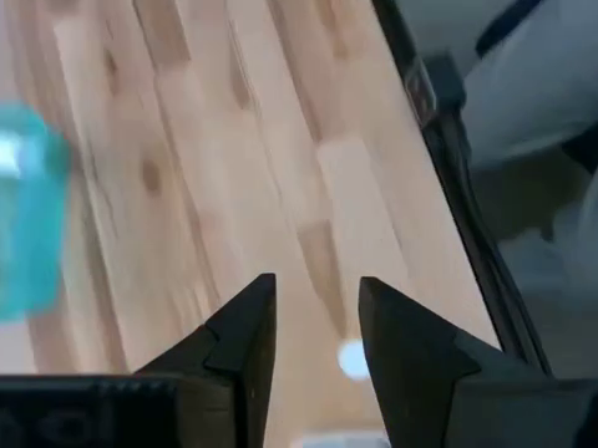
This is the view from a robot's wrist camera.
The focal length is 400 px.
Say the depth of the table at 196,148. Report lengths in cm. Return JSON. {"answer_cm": 39.6}
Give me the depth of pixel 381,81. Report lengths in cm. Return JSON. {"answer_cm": 39.6}
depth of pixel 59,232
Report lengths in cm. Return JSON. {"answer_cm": 38.2}
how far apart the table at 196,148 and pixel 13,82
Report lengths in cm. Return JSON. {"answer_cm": 22.1}
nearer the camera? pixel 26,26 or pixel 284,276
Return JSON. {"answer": "pixel 284,276"}
